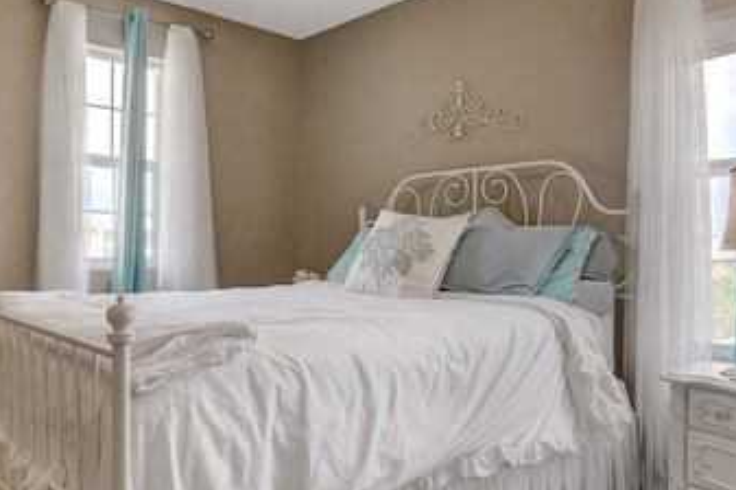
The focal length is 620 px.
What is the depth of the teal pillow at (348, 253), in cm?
337.9
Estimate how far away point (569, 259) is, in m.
2.541
